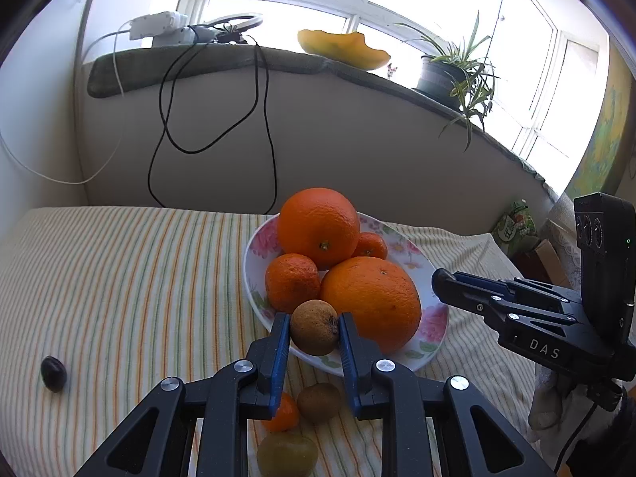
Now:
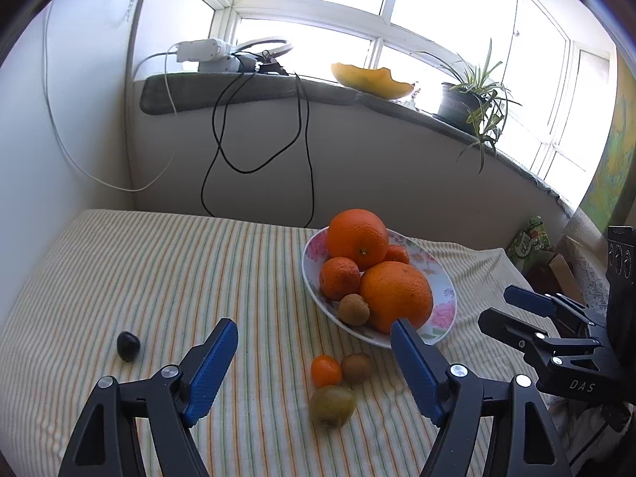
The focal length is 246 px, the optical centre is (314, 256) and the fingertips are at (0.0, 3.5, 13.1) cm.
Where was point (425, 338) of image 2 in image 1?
[412, 357]
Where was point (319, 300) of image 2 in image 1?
[265, 314]
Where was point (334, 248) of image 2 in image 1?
[286, 240]
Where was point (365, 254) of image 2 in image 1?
[326, 248]
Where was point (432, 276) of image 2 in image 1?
[415, 270]
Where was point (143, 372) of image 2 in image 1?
[71, 405]
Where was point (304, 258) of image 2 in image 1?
[247, 255]
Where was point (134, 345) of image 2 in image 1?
[57, 373]
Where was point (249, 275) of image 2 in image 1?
[183, 279]
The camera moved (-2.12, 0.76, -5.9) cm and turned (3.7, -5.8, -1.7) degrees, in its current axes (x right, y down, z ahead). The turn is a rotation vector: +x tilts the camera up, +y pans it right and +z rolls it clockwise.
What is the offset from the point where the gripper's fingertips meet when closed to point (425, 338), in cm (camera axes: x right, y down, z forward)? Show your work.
In image 1: (412, 357)
Lens distortion: noticeable, but triangulation still works here
Without the rotation = (412, 357) rotated by (-3.7, 5.8, 1.7) degrees = (442, 385)
Parallax in y = 385 - 338 = 47 px
Pixels from centre = 385 - 256 = 129 px
Depth = (focal length * move down - pixels from centre * move ahead) / parallax = (246 * 0.76 - 129 * (-5.9)) / 47 = (186.96 - (-761.1)) / 47 = 948.06 / 47 = 20.2 cm
Right of the camera ~ 10.3 cm
Down from the camera ~ 7.7 cm
From the fingertips = (right, down, depth) - fingertips = (10.3, 7.7, 20.2) - (0.0, 3.5, 13.1) = (10.3, 4.2, 7.1) cm
If I closed now, would that point be between the fingertips? no
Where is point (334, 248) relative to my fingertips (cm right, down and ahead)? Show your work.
In image 1: (286, 240)
Lens distortion: small
Without the rotation = (286, 240) rotated by (-3.7, 5.8, 1.7) degrees = (311, 256)
Parallax in x = 311 - 334 = -23 px
Pixels from centre = 311 - 314 = -3 px
Depth = (focal length * move right - pixels from centre * move ahead) / parallax = (246 * (-2.12) - (-3) * (-5.9)) / (-23) = (-521.52 - 17.7) / (-23) = -539.22 / (-23) = 23.4 cm
Right of the camera = (x - centre x) * depth / focal length = (334 - 314) * 23.4 / 246 = 1.9 cm
Down from the camera = (y - centre y) * depth / focal length = (248 - 256) * 23.4 / 246 = -0.8 cm
From the fingertips = (right, down, depth) - fingertips = (1.9, -0.8, 23.4) - (0.0, 3.5, 13.1) = (1.9, -4.3, 10.3) cm
If I closed now, would that point be between the fingertips? no
